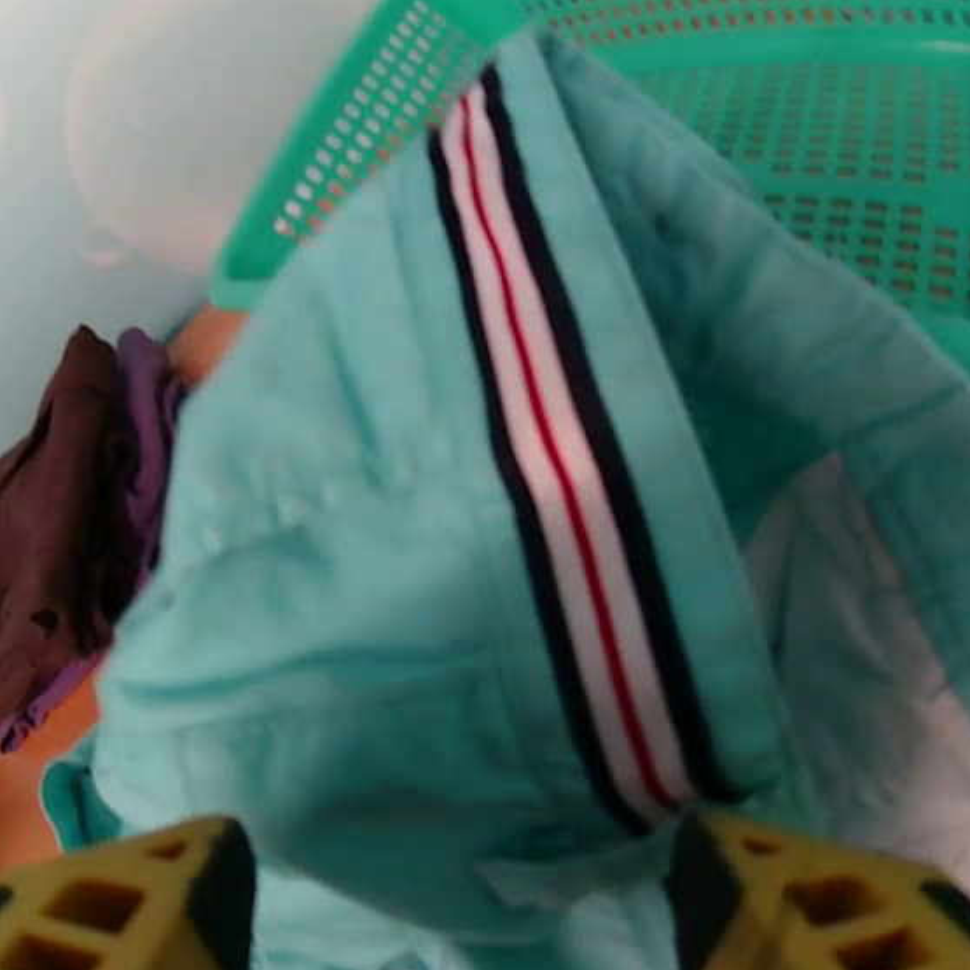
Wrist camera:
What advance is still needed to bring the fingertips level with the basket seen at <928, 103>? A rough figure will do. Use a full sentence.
The gripper's remaining advance to be level with the basket seen at <928, 103> is 22 cm.
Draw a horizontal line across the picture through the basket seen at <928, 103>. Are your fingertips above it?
No.
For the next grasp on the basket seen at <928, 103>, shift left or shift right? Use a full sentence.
To line up with the basket seen at <928, 103>, the gripper must shift right.
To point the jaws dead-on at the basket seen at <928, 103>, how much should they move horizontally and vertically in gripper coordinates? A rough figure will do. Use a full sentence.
To line the gripper up with the basket seen at <928, 103> in its own frame, it should move 20 cm right and 13 cm up.
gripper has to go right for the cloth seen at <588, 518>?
Yes
